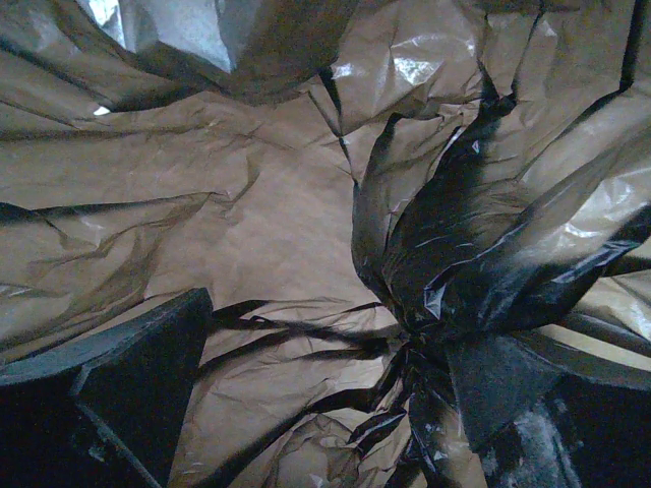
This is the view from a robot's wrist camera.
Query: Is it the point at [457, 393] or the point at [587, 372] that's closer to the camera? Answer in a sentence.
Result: In the depth comparison of the point at [457, 393] and the point at [587, 372], the closer one is the point at [587, 372].
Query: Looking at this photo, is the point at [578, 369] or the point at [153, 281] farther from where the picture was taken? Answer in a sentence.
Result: Looking at the point at [578, 369] and the point at [153, 281], the one further back is the point at [153, 281].
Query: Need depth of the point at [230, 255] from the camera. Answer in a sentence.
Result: The distance between the lens and the point at [230, 255] is 0.181 meters.
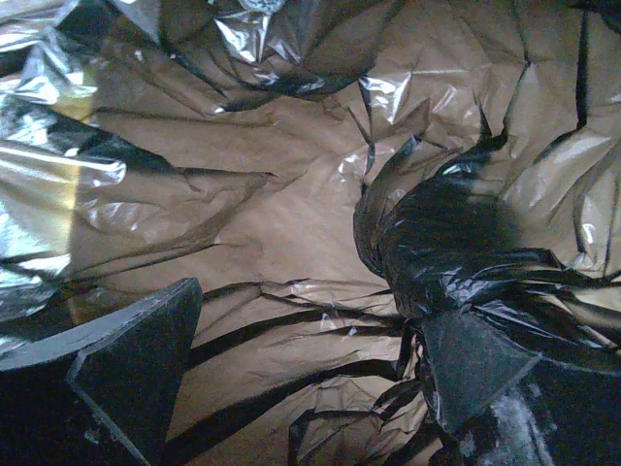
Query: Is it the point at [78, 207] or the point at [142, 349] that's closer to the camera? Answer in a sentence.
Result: In the depth comparison of the point at [78, 207] and the point at [142, 349], the closer one is the point at [142, 349].
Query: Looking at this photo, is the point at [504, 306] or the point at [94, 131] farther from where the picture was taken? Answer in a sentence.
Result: Looking at the point at [504, 306] and the point at [94, 131], the one further back is the point at [94, 131].
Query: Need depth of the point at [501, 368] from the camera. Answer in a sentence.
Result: The distance between the lens and the point at [501, 368] is 0.084 meters.
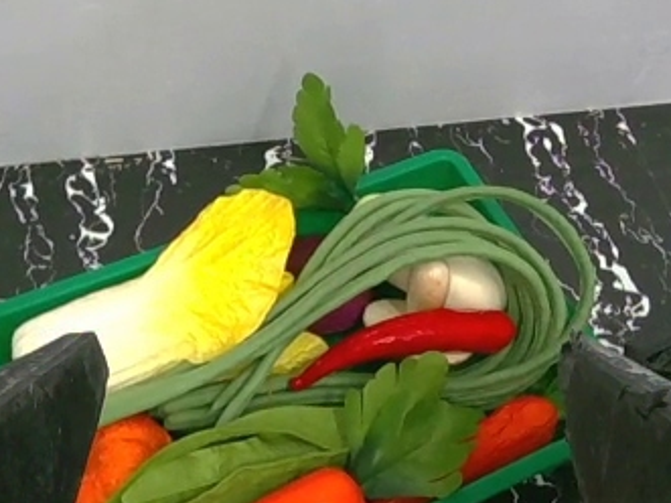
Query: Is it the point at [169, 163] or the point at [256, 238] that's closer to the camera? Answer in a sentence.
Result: In the depth comparison of the point at [169, 163] and the point at [256, 238], the closer one is the point at [256, 238].
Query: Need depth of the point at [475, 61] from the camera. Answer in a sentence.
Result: The distance between the lens and the point at [475, 61] is 0.655 meters.
